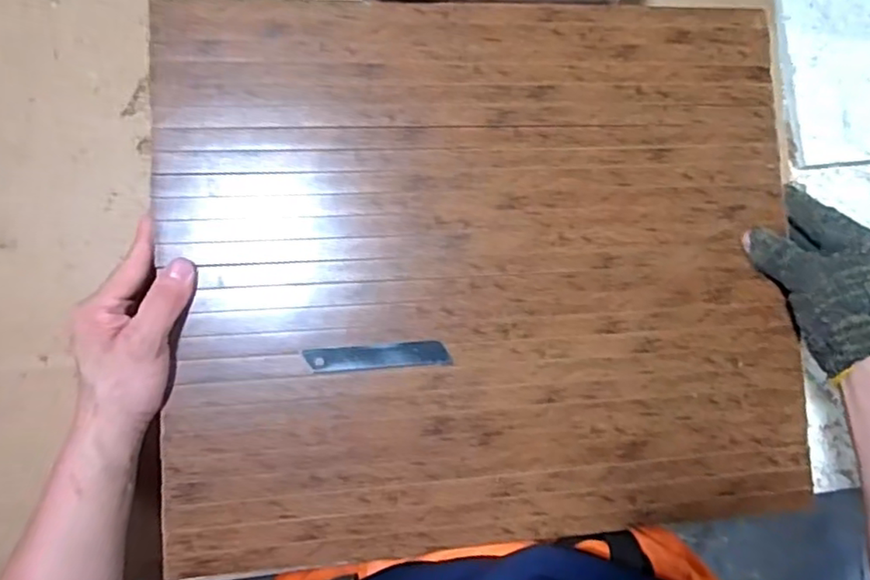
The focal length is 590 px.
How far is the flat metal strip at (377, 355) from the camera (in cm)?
41.4
